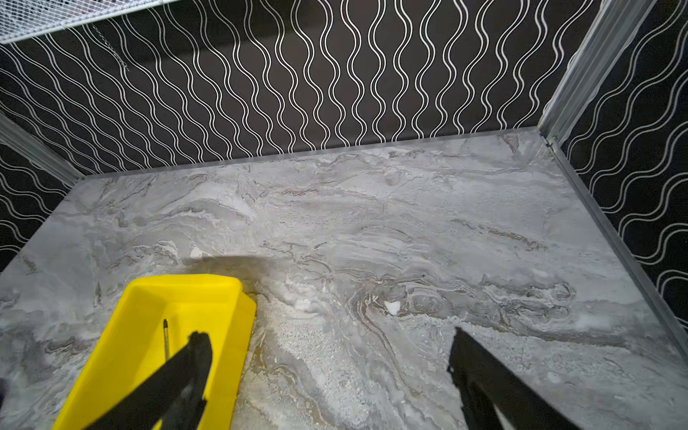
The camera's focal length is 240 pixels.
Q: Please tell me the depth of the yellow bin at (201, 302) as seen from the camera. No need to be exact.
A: I'd estimate 38 cm.
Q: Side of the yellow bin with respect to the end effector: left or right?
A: That's left.
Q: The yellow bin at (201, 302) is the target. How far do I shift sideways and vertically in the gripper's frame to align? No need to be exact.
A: Move the gripper 20 cm to the left and 21 cm down.
